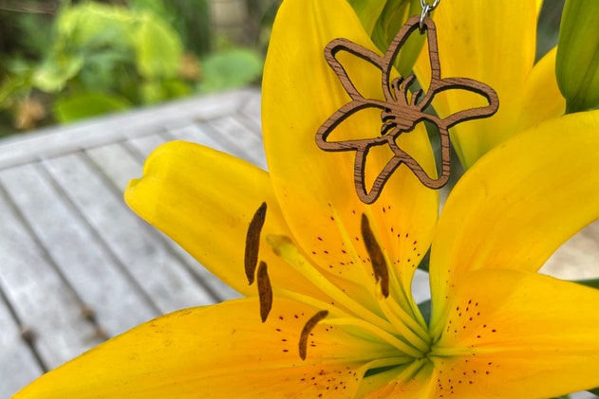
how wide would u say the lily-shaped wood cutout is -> Roughly 0.041 metres.
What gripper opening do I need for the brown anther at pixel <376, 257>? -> Roughly 0.003 metres.
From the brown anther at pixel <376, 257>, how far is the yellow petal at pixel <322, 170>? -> Roughly 0.030 metres.
